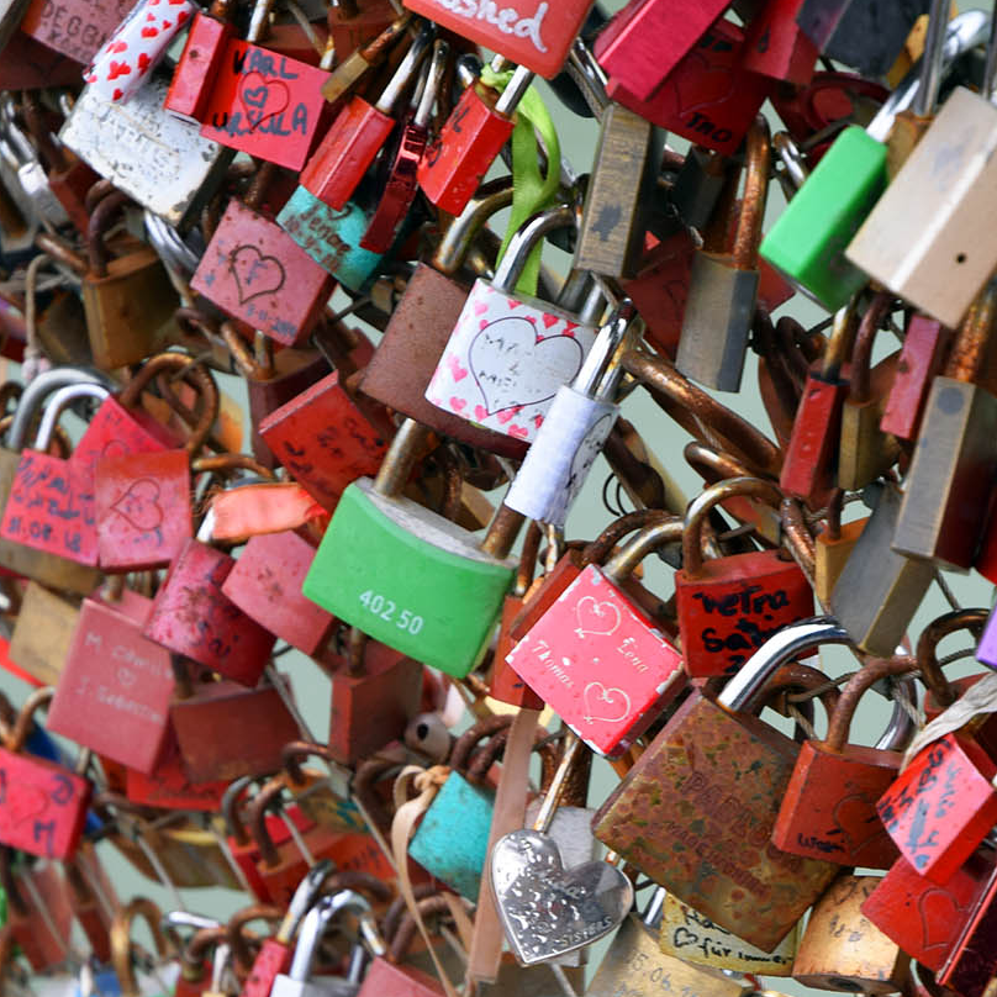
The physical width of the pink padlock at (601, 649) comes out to 4.6 cm.
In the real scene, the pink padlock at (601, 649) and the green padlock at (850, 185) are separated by 12.2 cm, point to point.
